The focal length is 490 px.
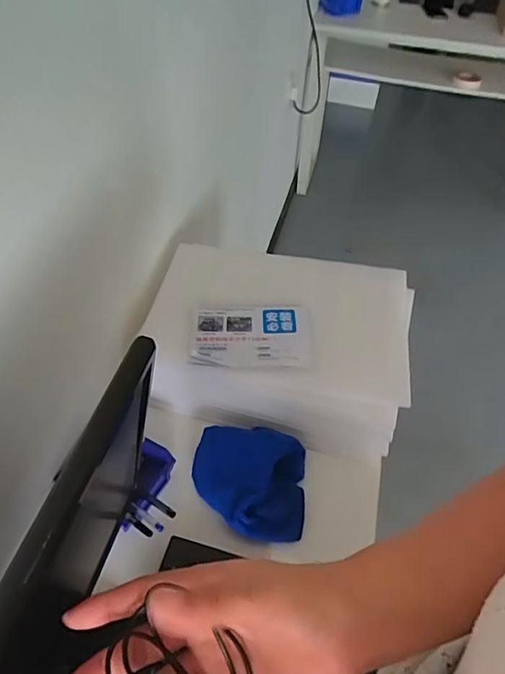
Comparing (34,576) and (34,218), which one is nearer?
(34,576)

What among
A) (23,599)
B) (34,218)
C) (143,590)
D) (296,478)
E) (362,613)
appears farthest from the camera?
(34,218)

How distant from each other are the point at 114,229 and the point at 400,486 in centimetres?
159.2

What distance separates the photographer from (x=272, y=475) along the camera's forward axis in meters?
0.632

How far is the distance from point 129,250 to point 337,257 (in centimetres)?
154.5

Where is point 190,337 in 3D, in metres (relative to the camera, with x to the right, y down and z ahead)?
(-0.087, 0.001, 0.697)

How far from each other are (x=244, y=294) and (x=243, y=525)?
368mm

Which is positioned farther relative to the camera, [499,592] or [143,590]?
[143,590]

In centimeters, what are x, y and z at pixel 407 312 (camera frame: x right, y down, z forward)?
(24.2, -3.9, 77.1)

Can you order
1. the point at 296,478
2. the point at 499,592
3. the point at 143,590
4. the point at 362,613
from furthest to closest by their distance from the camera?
1. the point at 296,478
2. the point at 143,590
3. the point at 362,613
4. the point at 499,592

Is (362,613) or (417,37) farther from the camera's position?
(417,37)

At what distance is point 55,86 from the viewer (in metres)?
0.746

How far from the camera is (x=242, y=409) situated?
68.8 cm

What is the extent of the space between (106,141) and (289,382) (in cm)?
44.8

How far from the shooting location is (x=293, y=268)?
78.9 centimetres

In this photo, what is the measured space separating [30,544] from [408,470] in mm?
1662

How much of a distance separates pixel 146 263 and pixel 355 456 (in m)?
0.460

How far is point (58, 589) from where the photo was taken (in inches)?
21.37

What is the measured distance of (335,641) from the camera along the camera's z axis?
25.3 cm

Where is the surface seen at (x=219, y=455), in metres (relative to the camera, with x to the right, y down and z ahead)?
(-0.043, 0.157, 0.651)

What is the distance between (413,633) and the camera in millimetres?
268

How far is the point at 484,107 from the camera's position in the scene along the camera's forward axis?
1.612m

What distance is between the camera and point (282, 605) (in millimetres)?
247
